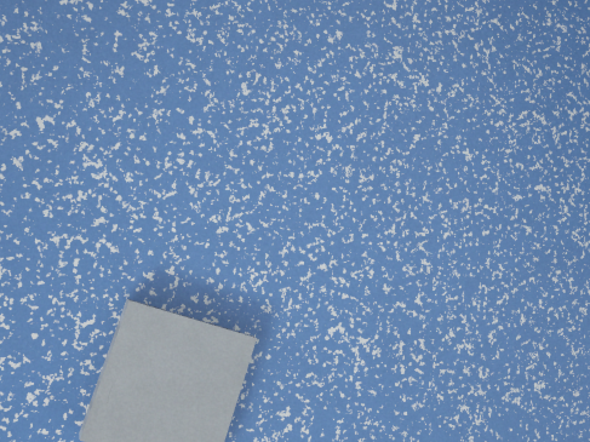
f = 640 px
The depth of the tile at (167, 386) is 8.5 in.
A string stretched from the spot at (78, 115) to the spot at (316, 185) would measure 3.5 in.
Of the spot at (371, 120) and the spot at (78, 115), the more distant from the viewpoint is the spot at (371, 120).
